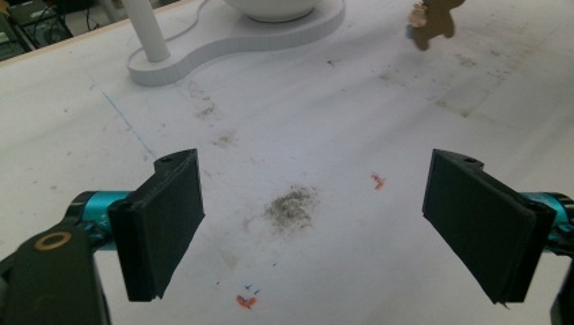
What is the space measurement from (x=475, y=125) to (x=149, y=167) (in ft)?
0.736

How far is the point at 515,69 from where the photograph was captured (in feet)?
0.795

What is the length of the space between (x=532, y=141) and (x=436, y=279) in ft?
0.406

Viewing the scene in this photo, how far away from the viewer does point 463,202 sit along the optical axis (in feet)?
0.279

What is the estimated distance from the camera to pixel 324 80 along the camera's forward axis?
0.818 feet

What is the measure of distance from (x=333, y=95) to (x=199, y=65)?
0.442ft

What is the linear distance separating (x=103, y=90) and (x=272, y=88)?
0.511 feet

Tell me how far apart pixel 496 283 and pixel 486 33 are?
300 mm

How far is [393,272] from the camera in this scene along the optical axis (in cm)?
14.0

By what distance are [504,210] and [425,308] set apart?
0.079 metres

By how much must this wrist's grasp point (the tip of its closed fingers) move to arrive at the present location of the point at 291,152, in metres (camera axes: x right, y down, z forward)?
(-0.007, -0.014, 0.083)

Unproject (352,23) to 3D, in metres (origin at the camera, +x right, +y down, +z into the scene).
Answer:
(0.071, -0.151, 0.319)

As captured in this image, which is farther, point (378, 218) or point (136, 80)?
point (136, 80)

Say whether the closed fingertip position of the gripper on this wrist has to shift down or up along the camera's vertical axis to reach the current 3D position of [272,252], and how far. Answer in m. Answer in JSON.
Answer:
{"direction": "down", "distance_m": 0.039}

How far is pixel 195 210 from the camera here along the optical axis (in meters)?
0.100

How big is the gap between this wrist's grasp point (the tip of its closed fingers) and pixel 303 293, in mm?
58

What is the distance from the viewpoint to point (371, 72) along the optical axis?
0.253 metres

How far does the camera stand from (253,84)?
0.828ft

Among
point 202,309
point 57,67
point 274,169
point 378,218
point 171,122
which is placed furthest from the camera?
point 57,67

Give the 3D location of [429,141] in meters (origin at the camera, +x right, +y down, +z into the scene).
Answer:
(0.095, -0.014, 0.195)

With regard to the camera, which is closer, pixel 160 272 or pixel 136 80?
pixel 160 272

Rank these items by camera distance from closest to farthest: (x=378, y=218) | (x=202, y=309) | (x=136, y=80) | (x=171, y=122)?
(x=202, y=309) → (x=378, y=218) → (x=171, y=122) → (x=136, y=80)

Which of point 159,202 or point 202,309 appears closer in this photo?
point 159,202

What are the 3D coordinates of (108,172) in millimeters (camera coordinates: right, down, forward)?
(-120, 7, 196)

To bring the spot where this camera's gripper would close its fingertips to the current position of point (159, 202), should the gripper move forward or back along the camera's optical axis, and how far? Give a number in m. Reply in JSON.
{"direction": "back", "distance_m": 0.038}

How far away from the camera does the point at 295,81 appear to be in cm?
25.1

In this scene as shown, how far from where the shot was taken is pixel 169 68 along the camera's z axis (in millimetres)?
258
